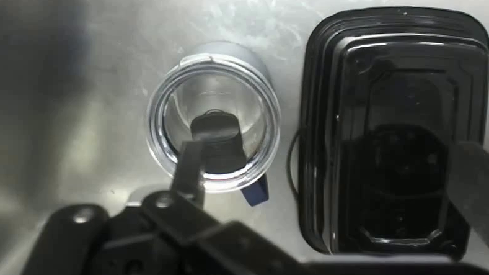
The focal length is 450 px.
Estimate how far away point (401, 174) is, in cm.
36.3
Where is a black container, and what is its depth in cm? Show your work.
Pixel: (396, 60)
Edges: (302, 126), (482, 136)
Apparent size = √((482 − 302)² + (136 − 126)²) = 180 px
Physical size ≈ 14.1 cm
Distance = focal length × physical size ÷ apparent size = 450 × 14.1 ÷ 180 = 35.2 cm
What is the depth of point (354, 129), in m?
0.355
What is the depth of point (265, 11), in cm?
38.0
